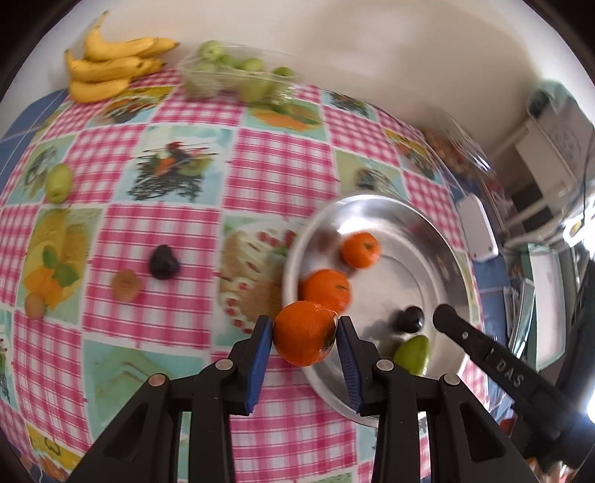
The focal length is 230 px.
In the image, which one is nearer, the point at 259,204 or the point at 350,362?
the point at 350,362

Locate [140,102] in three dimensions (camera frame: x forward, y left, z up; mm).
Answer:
(214, 240, 238)

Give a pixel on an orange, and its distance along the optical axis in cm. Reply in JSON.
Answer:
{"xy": [303, 332], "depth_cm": 11.4}

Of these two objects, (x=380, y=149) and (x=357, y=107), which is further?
(x=357, y=107)

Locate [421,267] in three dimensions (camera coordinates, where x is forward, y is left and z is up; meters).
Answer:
(0.257, -0.148, -0.007)

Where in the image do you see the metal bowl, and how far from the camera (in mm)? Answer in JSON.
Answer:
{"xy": [438, 238], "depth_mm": 249}

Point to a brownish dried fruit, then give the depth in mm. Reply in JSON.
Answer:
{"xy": [127, 286], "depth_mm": 134}

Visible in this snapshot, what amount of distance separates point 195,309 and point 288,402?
0.11 m

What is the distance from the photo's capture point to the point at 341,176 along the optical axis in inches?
10.50

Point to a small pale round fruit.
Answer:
(34,305)

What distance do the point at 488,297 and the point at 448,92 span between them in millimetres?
446

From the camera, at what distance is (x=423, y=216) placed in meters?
0.25

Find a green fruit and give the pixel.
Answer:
[58, 182]

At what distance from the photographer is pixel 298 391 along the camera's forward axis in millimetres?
167

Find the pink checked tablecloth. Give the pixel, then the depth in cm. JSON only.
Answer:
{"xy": [268, 164], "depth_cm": 23.7}

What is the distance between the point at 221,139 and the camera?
0.752 feet

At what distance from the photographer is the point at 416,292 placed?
24.3 cm

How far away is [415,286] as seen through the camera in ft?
0.80

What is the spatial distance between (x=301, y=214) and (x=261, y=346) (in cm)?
16.0

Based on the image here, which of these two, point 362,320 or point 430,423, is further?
point 362,320

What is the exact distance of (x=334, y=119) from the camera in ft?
1.04

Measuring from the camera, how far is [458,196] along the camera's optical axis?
1.213 feet

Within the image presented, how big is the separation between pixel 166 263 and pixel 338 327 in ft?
0.43
